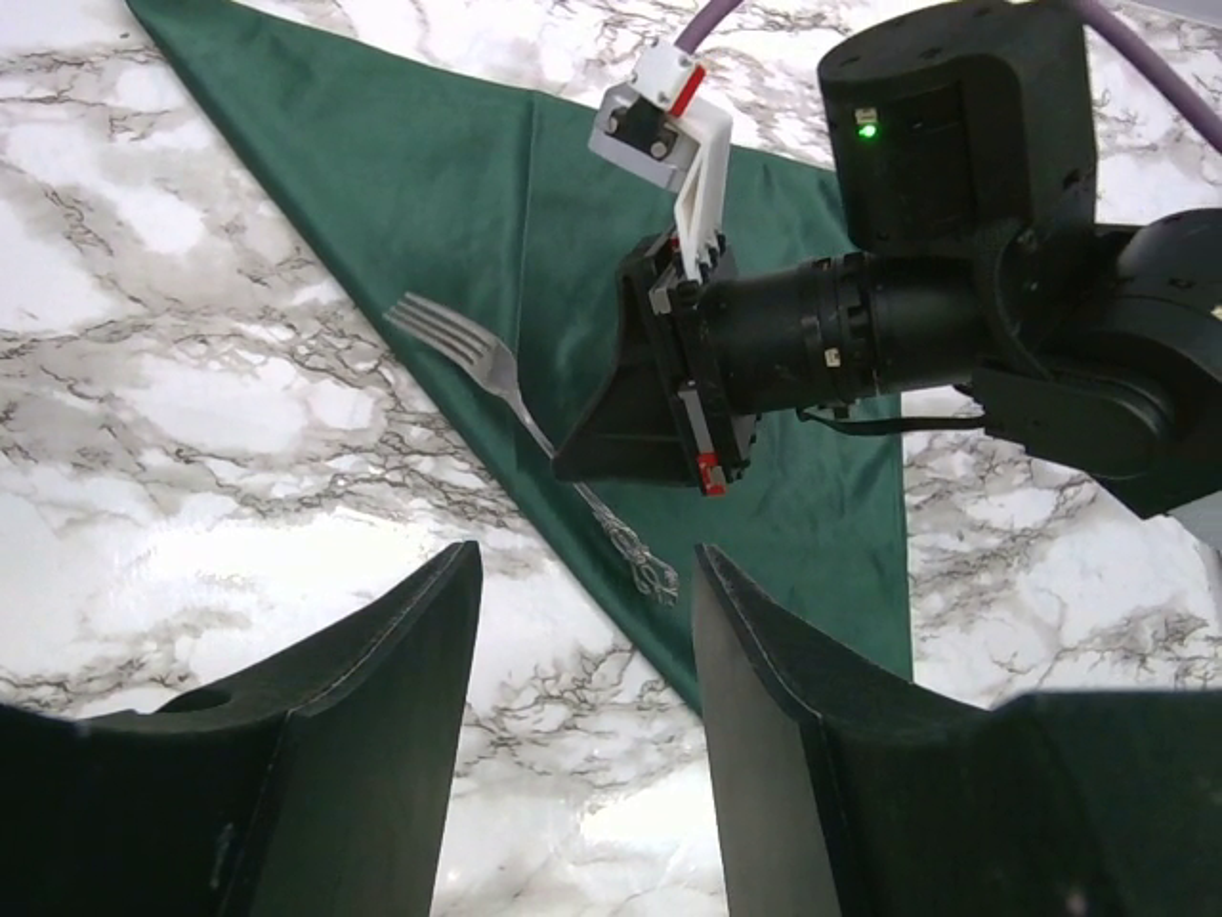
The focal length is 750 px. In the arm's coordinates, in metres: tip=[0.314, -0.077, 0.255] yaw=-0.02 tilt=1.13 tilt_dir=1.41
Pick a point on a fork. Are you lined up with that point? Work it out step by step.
Fork: at (480, 365)
Where the gripper would land, going straight down: (466, 614)
Offset right in the image ≈ -0.001 m
Offset up in the image ≈ 0.125 m
Image right, in the arm's axes = (cos(yaw), sin(yaw)) = (cos(-0.02), sin(-0.02)) = (1.000, -0.020)
Image up, in the arm's axes = (-sin(yaw), cos(yaw)) = (0.020, 1.000)
Move = offset right * image right + offset up * image up = -0.001 * (1.000, -0.020) + 0.125 * (0.020, 1.000) = (0.002, 0.125) m
New position = tip + move = (0.314, -0.077) + (0.002, 0.125) = (0.316, 0.048) m
Length of the move = sqrt(0.002^2 + 0.125^2) = 0.125 m
Lined up (within 0.02 m)? 0.125 >= 0.02, so no
